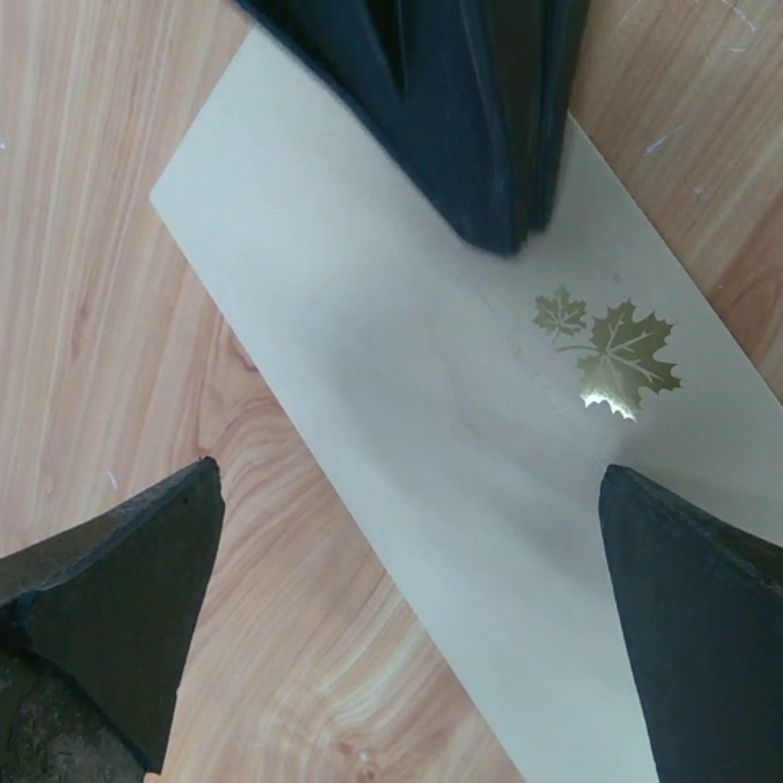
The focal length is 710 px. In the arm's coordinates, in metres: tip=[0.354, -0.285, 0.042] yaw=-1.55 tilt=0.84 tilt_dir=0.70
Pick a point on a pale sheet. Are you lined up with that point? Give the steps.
Pale sheet: at (423, 382)
Spot straight below the gripper: (475, 447)
Error right in the picture ≈ -0.015 m
Error up in the picture ≈ 0.013 m
Picture right, in the arm's axes = (cos(yaw), sin(yaw)) = (cos(-1.55), sin(-1.55)) = (0.021, -1.000)
Picture up, in the arm's axes = (-sin(yaw), cos(yaw)) = (1.000, 0.021)
Move = error right × picture right + error up × picture up = -0.015 × (0.021, -1.000) + 0.013 × (1.000, 0.021) = (0.013, 0.015) m
New position = tip + move = (0.354, -0.285) + (0.013, 0.015) = (0.367, -0.270) m
Length of the move = √(0.013² + 0.015²) = 0.01985 m
Lined up (within 0.02 m)? 0.01985 < 0.02, so yes
